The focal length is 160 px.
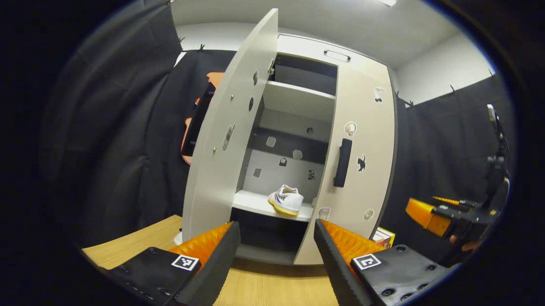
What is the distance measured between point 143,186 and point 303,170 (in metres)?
1.02

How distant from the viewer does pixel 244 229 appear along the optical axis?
651 millimetres

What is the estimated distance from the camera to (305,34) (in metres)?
1.56

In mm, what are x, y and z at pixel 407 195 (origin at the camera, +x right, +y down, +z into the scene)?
(1130, 410, 924)

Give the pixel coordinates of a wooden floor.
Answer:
(277,287)

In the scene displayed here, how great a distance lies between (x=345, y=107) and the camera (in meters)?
0.47

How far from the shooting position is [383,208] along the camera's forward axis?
41.8cm

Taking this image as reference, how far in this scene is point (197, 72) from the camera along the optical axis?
976mm

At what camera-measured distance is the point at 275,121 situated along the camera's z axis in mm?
748

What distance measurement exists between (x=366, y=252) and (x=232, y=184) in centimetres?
36.3

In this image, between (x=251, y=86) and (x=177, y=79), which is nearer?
(x=251, y=86)

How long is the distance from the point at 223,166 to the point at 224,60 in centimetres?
114.6

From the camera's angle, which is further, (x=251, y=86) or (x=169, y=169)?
(x=169, y=169)

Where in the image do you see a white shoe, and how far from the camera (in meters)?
(285, 200), 0.437 meters

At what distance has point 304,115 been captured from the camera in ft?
2.44

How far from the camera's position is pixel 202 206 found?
0.21 metres

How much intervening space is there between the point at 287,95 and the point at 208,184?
47.9 centimetres

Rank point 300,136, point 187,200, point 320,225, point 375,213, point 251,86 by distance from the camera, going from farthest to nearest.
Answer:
1. point 300,136
2. point 375,213
3. point 251,86
4. point 187,200
5. point 320,225

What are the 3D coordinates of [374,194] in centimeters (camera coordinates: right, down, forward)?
(33.4, 15.7, 43.0)
